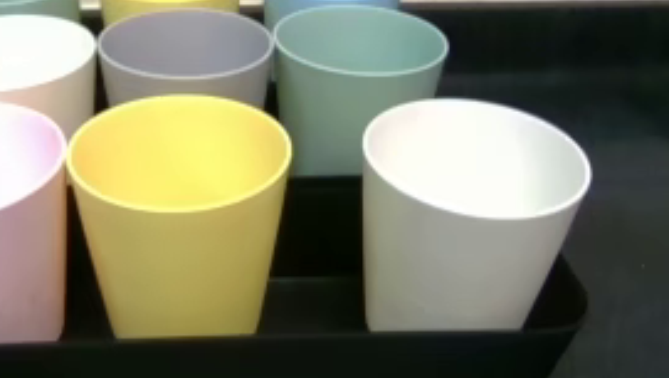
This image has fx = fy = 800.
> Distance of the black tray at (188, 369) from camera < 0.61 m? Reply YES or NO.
YES.
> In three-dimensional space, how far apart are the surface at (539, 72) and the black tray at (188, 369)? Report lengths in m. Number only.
0.357
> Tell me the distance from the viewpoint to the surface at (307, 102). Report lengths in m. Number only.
0.341
